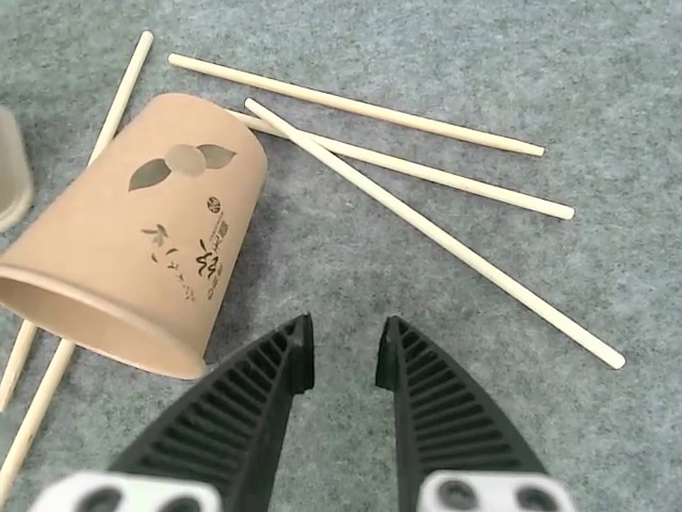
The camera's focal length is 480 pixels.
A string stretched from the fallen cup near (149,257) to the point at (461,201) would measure 134 mm.
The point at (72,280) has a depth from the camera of 130 mm.
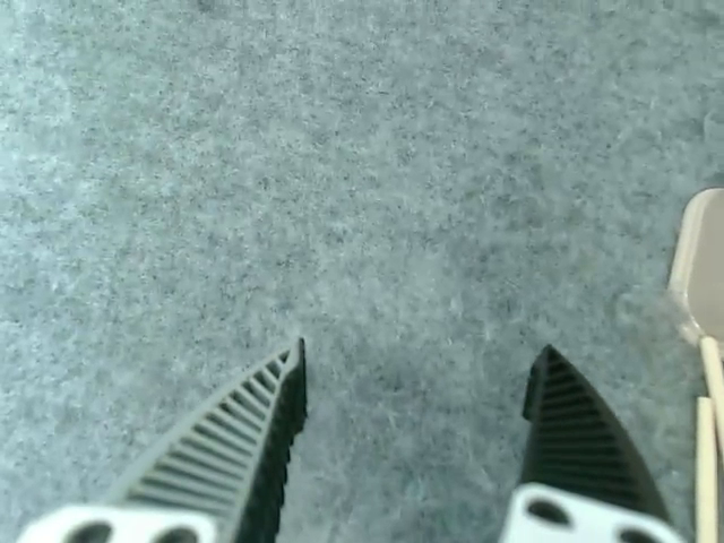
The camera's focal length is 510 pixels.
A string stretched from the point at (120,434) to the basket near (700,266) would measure 233 mm.
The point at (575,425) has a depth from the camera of 96 mm.
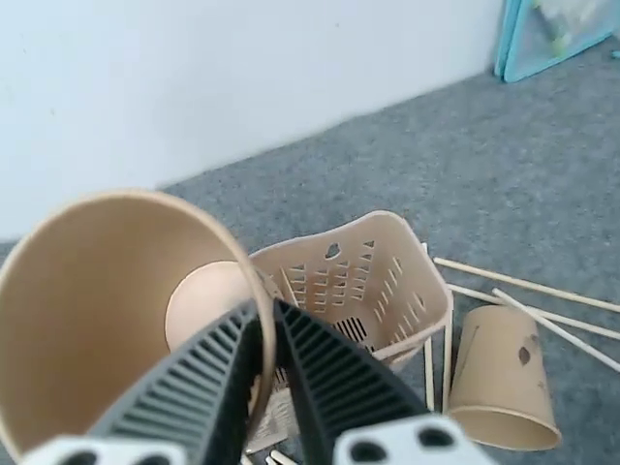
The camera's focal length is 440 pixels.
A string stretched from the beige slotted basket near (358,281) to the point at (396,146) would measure 146 mm.
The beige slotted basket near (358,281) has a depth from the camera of 308 mm.
